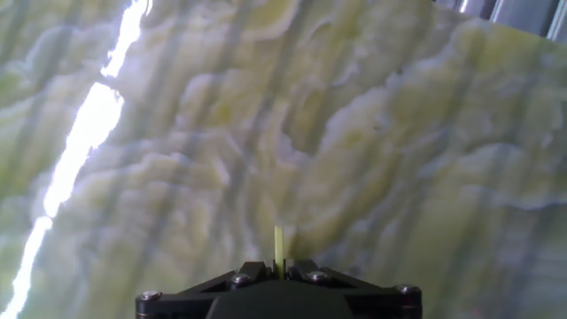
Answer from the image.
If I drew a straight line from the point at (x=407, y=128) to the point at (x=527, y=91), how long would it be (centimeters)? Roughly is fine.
About 8 centimetres

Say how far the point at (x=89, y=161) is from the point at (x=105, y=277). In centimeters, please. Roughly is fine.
About 8 centimetres

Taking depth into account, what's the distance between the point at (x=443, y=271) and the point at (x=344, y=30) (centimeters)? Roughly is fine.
About 17 centimetres

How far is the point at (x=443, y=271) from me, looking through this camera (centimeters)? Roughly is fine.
About 26 centimetres

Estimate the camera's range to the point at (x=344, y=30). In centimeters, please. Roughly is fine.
About 27 centimetres

